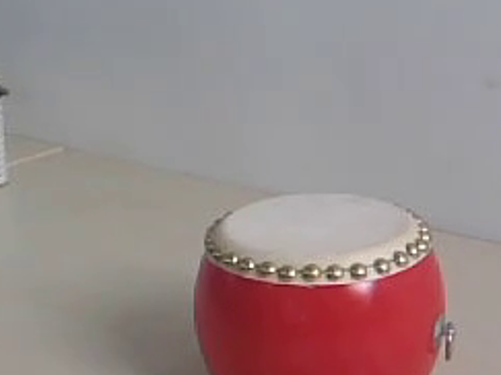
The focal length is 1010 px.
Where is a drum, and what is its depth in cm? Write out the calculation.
Pixel: (326, 330)
Endpoints: (201, 343), (441, 285)
Size in pixels = sqrt((441 - 201)^2 + (343 - 285)^2) = 247 px
Actual size: about 13.3 cm
Depth = focal length * actual size / size in pixels = 1010 * 13.3 / 247 = 54.4 cm
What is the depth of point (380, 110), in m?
0.832
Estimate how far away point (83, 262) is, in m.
0.830
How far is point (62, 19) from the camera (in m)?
1.094
